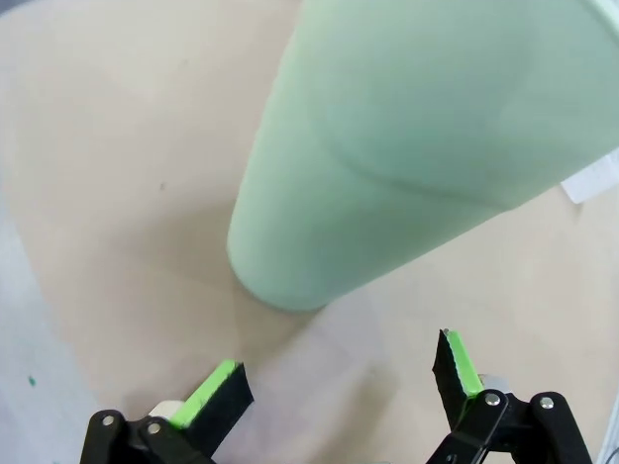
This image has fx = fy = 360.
<question>Is pixel (141, 258) in front of pixel (243, 7), as seen from the camera? Yes or no?</question>
<answer>Yes.</answer>
<question>Is it pixel (93, 351) or pixel (138, 244) that's farther from the camera?</question>
<answer>Pixel (138, 244) lies farther out.</answer>
<question>Any idea how far pixel (243, 7) is from pixel (138, 244)? [centimeters]</question>
<answer>Just about 22.4 centimeters.</answer>
<question>What's the z-distance of pixel (139, 279) from the camera? [centimeters]</question>
<answer>The camera is 14.8 centimeters from pixel (139, 279).</answer>
<question>how far away is pixel (286, 389) from the camera in this shot
[centimeters]</question>
<answer>Close to 15.3 centimeters.</answer>
